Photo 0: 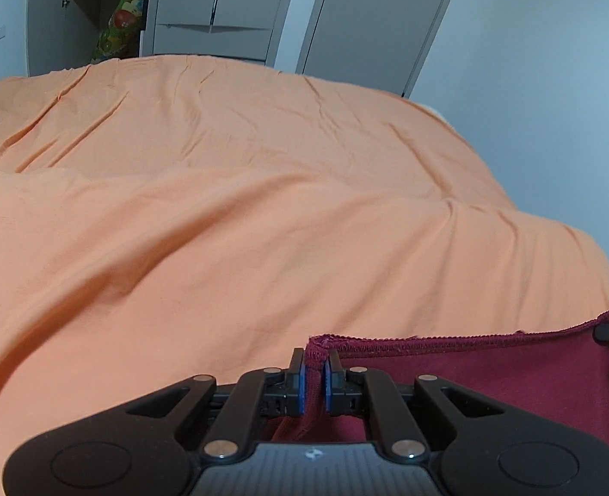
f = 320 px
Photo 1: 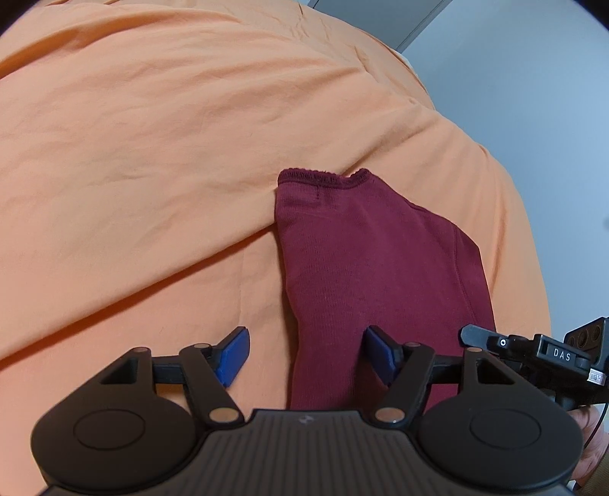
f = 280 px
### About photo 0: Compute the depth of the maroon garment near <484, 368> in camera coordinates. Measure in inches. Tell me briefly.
Maybe 8 inches.

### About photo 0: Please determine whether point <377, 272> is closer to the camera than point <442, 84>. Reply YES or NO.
YES

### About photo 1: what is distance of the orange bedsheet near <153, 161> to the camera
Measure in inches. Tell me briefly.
Around 6 inches.

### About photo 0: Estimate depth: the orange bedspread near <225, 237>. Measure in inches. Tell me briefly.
Roughly 10 inches from the viewpoint.

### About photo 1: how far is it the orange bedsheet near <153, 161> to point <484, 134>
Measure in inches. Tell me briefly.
Roughly 76 inches in a straight line.

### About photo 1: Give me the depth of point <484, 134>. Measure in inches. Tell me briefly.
Roughly 56 inches.

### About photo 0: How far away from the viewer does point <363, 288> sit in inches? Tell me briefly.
Maybe 10 inches.

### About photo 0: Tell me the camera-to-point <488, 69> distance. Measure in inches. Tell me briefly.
Looks like 68 inches.

